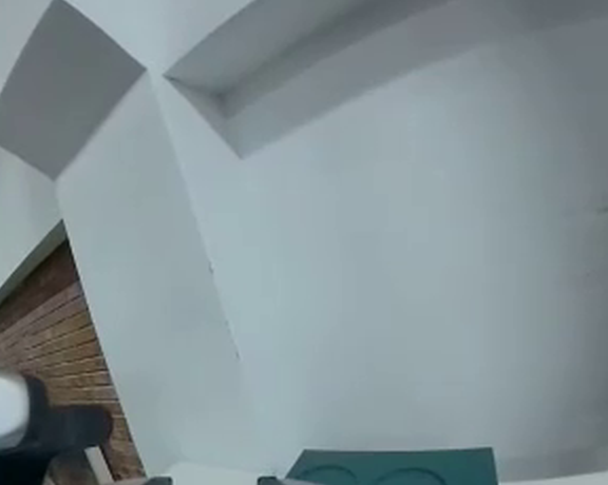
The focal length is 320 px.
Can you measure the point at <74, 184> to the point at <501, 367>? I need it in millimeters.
~880 mm.
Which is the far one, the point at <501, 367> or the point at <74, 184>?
The point at <74, 184>.
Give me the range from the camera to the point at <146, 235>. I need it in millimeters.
~509 mm.
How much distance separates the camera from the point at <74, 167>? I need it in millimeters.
~587 mm.
